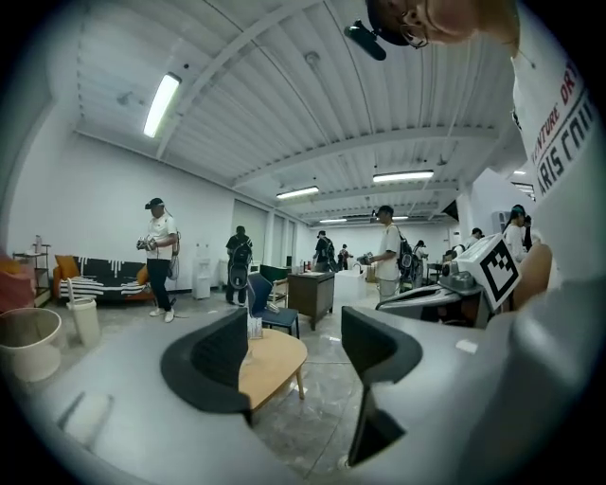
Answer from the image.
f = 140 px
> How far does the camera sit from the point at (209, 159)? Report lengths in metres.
2.486 m.
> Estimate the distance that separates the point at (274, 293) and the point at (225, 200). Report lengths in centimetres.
It comes to 300.0 cm.
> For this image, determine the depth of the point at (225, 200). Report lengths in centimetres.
About 351.6 cm.
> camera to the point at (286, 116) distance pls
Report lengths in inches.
Estimated at 63.3 in.
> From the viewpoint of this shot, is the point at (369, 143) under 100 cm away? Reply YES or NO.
NO
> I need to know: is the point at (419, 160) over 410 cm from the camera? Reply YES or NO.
NO
